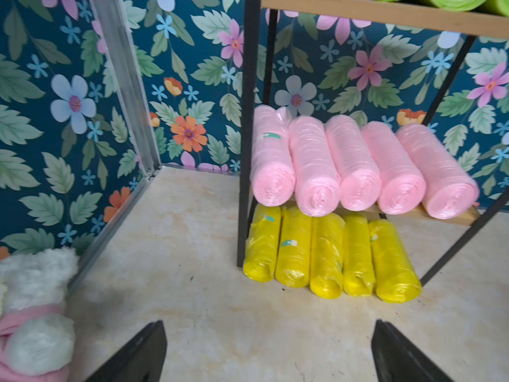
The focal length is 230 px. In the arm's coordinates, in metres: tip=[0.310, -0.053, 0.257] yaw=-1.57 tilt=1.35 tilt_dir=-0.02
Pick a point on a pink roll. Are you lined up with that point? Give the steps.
Pink roll: pixel (452, 190)
Spot straight below the gripper: below the picture
Gap right in the picture ~ 0.187 m
Gap up in the picture ~ 0.149 m
Picture right, in the arm's axes = (cos(yaw), sin(yaw)) = (cos(-1.57), sin(-1.57)) = (0.001, -1.000)
Picture up, in the arm's axes = (-sin(yaw), cos(yaw)) = (1.000, 0.001)
Move = gap right * picture right + gap up * picture up = 0.187 * (0.001, -1.000) + 0.149 * (1.000, 0.001) = (0.149, -0.187) m
Target = tip + move = (0.310, -0.053) + (0.149, -0.187) = (0.459, -0.240) m
Length of the move = sqrt(0.149**2 + (-0.187)**2) = 0.239 m
Lined up (within 0.02 m)? 0.239 >= 0.02, so no
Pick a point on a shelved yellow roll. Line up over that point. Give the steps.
Shelved yellow roll: pixel (327, 225)
Spot straight below the gripper: below the picture
Gap right in the picture ~ 0.112 m
Gap up in the picture ~ 0.243 m
Picture right, in the arm's axes = (cos(yaw), sin(yaw)) = (cos(-1.57), sin(-1.57)) = (0.001, -1.000)
Picture up, in the arm's axes = (-sin(yaw), cos(yaw)) = (1.000, 0.001)
Move = gap right * picture right + gap up * picture up = 0.112 * (0.001, -1.000) + 0.243 * (1.000, 0.001) = (0.243, -0.112) m
Target = tip + move = (0.310, -0.053) + (0.243, -0.112) = (0.553, -0.165) m
Length of the move = sqrt(0.243**2 + (-0.112)**2) = 0.268 m
Lined up already (within 0.02 m)? 0.268 >= 0.02, so no
